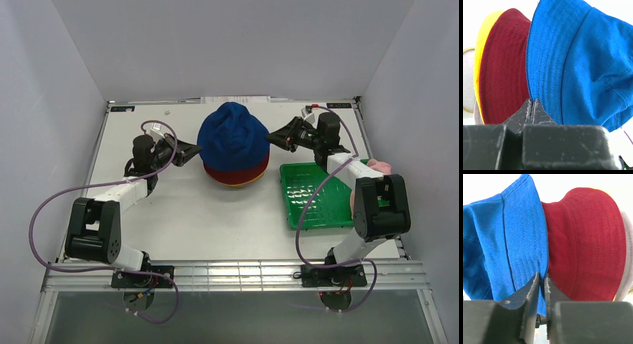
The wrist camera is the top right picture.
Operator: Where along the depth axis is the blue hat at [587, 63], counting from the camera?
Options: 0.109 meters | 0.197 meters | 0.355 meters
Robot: 0.197 meters
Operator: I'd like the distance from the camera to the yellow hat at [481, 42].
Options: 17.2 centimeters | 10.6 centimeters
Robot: 17.2 centimeters
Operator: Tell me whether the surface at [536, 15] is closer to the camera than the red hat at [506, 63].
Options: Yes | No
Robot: Yes
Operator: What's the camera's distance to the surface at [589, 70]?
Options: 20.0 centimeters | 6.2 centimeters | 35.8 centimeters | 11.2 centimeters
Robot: 20.0 centimeters
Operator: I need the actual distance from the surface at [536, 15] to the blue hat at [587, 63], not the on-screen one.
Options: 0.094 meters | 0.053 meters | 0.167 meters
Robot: 0.094 meters
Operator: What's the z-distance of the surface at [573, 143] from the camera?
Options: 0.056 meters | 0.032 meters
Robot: 0.032 meters
